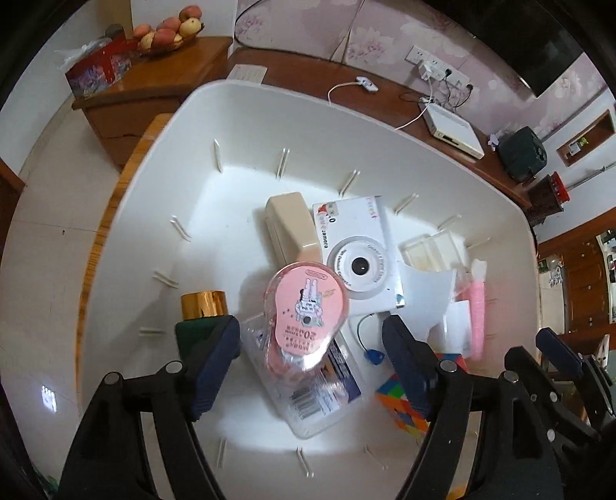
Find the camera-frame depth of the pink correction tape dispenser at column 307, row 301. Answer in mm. Depth: 125 mm.
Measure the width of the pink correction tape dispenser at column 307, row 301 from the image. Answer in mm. Approximately 43 mm.
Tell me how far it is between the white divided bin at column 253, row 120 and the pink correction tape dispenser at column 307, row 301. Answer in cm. It's about 12.6 cm.
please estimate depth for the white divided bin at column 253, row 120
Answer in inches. Roughly 5.6 in.
